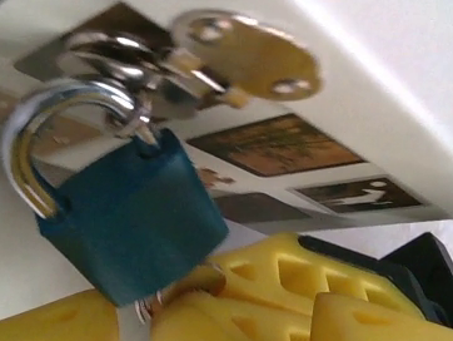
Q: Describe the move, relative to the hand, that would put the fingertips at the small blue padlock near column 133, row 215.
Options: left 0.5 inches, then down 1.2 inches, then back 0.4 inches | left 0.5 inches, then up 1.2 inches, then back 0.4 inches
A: left 0.5 inches, then up 1.2 inches, then back 0.4 inches
